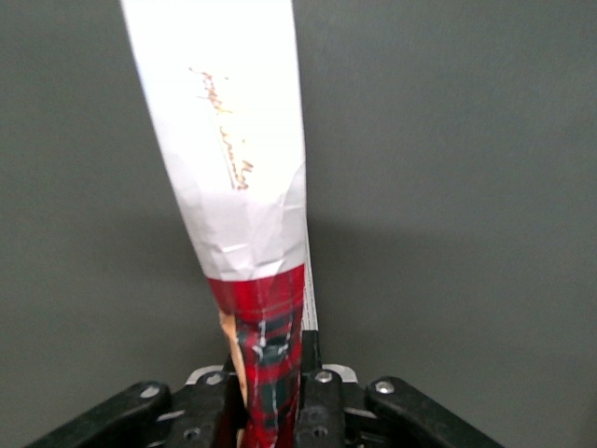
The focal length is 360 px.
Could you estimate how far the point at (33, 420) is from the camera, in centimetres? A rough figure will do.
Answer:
21
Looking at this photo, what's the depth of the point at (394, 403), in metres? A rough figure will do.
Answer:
0.10
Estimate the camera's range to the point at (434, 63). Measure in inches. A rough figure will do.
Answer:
6
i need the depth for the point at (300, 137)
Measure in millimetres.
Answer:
93
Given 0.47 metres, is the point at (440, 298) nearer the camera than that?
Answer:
yep
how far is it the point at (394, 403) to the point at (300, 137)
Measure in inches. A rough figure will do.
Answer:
3
